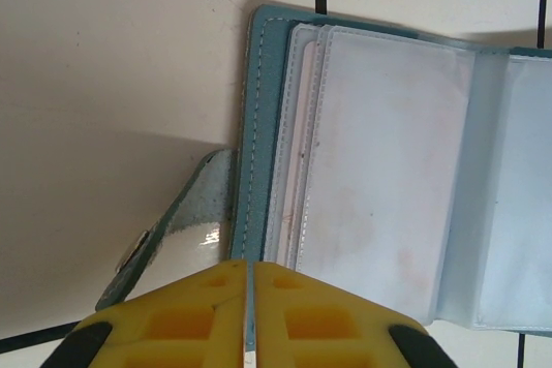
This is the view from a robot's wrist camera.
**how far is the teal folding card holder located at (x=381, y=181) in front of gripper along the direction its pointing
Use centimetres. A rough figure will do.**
4 centimetres

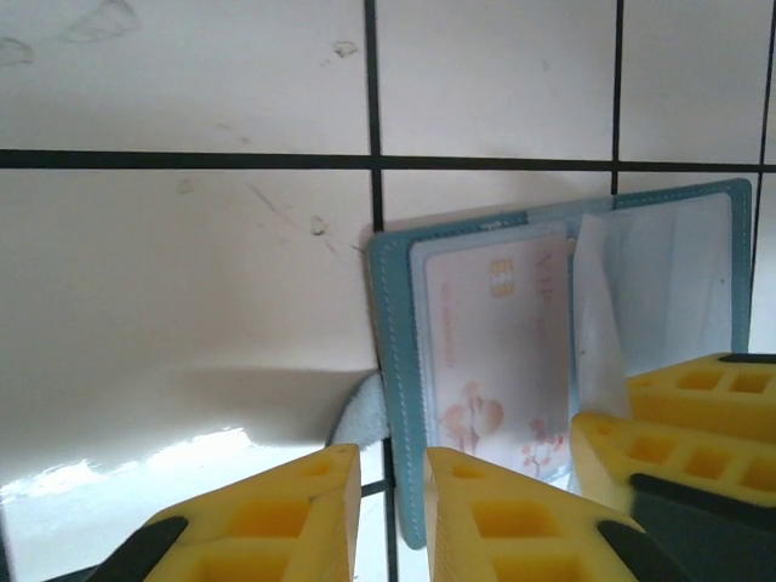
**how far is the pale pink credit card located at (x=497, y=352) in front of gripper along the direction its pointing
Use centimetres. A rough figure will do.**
7 centimetres

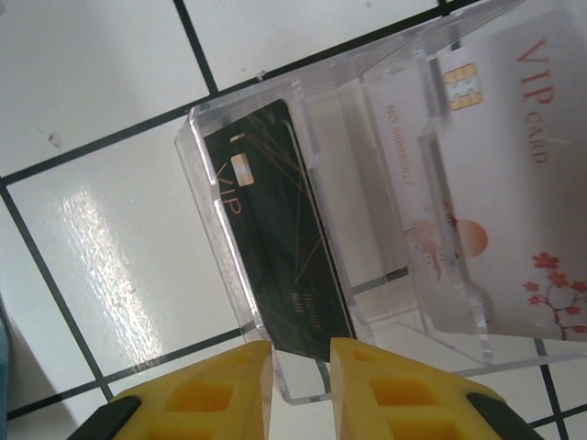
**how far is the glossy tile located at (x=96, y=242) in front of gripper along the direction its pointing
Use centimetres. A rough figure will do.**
7 centimetres

